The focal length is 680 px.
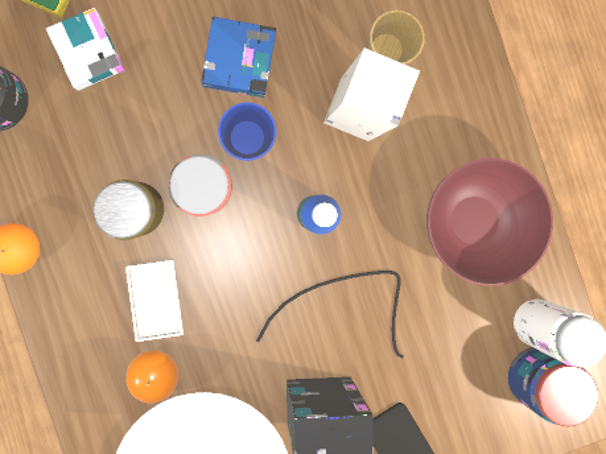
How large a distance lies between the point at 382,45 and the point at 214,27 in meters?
0.240

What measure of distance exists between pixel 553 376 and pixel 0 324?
1214mm

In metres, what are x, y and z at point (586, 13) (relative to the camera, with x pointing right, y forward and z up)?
(0.693, 1.639, 0.521)

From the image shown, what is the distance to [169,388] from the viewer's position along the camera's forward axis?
2.964 feet

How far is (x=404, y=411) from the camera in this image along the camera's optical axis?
975 millimetres

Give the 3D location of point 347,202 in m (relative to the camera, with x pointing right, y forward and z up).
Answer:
(0.064, 0.966, 0.035)

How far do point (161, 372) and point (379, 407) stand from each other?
313mm

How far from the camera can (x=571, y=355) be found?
851 mm

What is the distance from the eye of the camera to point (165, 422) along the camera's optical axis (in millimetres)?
946

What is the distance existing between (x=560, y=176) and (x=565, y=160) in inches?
1.61

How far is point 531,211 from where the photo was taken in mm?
954

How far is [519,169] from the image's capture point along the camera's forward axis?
0.919 m

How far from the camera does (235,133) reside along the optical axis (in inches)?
37.22

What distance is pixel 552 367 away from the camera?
0.901 meters

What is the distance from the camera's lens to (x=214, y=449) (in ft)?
3.148

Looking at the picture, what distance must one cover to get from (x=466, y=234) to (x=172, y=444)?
0.509 meters

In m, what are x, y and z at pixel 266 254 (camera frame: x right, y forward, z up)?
(-0.052, 0.959, -0.038)
